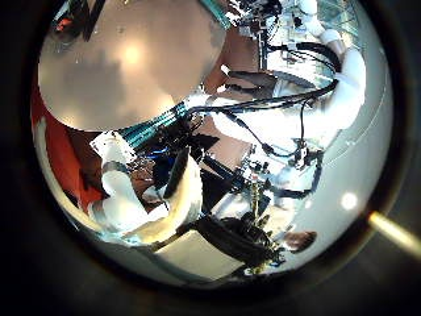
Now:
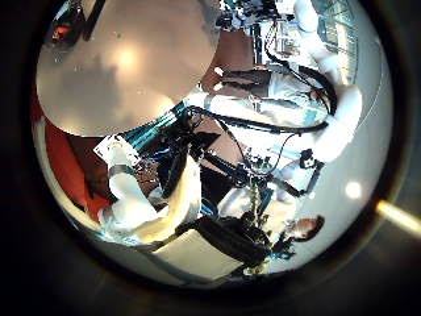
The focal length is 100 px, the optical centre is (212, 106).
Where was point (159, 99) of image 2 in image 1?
[162, 97]
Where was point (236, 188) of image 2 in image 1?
[231, 194]
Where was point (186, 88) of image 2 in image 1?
[189, 88]
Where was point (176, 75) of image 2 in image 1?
[179, 74]
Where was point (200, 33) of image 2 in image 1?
[206, 33]
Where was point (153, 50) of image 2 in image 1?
[156, 47]
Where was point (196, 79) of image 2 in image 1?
[200, 79]
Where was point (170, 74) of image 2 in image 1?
[172, 72]
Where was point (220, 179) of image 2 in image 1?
[218, 183]
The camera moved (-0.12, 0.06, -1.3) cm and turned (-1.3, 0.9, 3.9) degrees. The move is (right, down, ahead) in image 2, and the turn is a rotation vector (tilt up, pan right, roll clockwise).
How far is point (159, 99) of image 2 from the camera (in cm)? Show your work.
Same point in image 1: (162, 97)
Lens distortion: small
Corrected for the turn = (162, 97) rotated by (1.3, -0.9, -3.9) degrees = (159, 98)
Parallax in y = 98 - 99 = -1 px, too small to triangulate
Estimated depth ≈ 33.0 cm
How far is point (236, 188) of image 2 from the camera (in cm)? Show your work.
Same point in image 1: (231, 194)
Lens distortion: too large to triangulate
Estimated depth ≈ 55.8 cm
